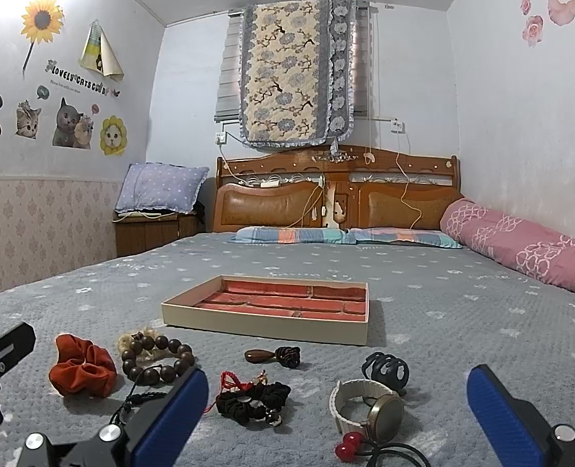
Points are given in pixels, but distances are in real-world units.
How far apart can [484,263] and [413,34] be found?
205.2cm

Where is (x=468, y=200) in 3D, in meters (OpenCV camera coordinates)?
(1.133, -0.242, 1.752)

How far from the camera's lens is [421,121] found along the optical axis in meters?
2.11

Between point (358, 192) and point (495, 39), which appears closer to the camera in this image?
point (495, 39)

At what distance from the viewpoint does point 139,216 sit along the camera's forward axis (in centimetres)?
204.7

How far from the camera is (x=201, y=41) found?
2.38m

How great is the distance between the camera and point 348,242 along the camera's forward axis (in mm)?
1666

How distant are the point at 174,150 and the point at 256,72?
0.90m

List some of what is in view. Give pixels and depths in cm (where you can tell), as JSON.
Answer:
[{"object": "wooden pendant", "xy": [261, 356], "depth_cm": 36.1}, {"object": "white-strapped watch", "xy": [368, 406]}, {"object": "black scrunchie", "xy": [253, 401]}]

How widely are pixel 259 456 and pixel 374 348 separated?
9.61 inches

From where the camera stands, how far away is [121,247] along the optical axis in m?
2.12

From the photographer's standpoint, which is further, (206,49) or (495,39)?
(206,49)

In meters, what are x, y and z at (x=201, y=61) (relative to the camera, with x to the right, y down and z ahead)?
(-0.799, -1.509, 2.382)

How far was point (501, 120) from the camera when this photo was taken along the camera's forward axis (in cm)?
137.9

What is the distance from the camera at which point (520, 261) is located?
2.901 feet

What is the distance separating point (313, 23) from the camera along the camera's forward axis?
2.13 metres

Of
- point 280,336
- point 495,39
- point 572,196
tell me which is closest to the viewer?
point 280,336

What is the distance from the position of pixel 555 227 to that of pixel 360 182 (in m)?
1.39
